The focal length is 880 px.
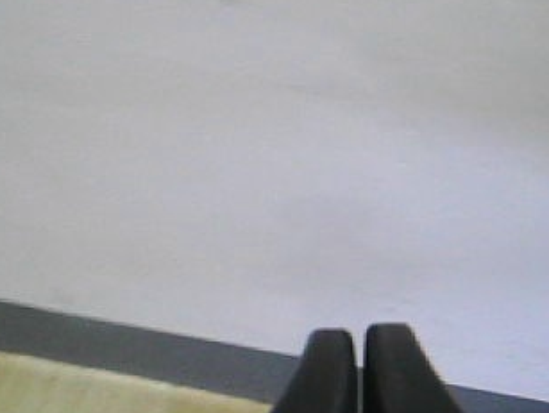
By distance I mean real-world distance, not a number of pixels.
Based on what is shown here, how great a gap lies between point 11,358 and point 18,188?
33.1cm

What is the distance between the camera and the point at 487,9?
83.0 cm

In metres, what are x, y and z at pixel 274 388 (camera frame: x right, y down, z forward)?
(0.002, 0.256, 1.265)

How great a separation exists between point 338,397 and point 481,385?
1112 millimetres

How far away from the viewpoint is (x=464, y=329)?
3.619ft

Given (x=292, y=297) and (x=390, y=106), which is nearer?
(x=390, y=106)

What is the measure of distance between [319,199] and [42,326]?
52.0cm

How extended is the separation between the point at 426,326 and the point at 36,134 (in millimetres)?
535

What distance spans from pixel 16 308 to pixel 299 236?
47.9 cm

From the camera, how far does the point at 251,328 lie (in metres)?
1.214

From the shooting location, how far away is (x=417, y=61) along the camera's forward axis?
2.906 feet

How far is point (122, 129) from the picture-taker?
1.061m

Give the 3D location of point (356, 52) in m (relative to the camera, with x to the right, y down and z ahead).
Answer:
(0.084, -0.158, 0.901)

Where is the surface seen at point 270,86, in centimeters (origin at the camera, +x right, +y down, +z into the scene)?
(-0.4, -13.0, 95.8)

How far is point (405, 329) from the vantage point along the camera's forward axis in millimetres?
113

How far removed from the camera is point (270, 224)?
1085 mm

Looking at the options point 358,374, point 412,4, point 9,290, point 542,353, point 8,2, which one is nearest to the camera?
point 358,374

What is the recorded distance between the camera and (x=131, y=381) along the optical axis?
1332 mm

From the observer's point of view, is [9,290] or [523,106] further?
[9,290]

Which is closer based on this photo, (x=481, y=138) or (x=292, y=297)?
(x=481, y=138)

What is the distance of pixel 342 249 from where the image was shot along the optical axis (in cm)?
107.4

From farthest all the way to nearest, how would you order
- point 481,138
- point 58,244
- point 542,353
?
point 58,244, point 542,353, point 481,138

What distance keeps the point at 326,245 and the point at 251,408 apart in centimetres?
32.3
